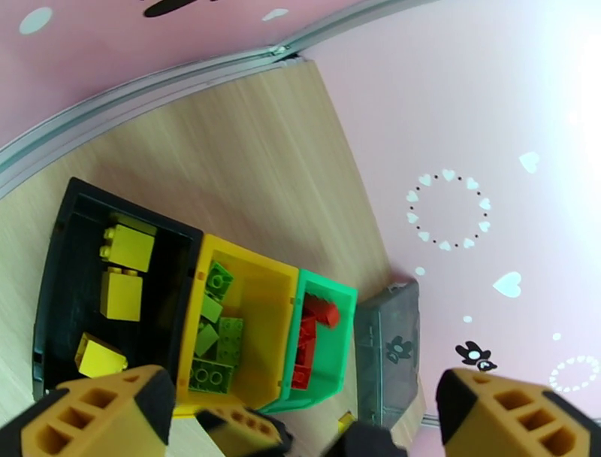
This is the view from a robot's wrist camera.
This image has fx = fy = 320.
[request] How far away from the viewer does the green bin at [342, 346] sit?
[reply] Around 395 mm
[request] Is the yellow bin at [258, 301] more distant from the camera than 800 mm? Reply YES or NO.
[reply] NO
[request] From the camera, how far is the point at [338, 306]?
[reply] Around 416 mm
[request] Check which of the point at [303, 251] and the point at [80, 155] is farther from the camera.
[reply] The point at [303, 251]
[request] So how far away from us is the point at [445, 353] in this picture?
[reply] Around 737 mm
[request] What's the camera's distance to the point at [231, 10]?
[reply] Around 256 mm
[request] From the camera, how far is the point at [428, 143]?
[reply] Around 496 mm
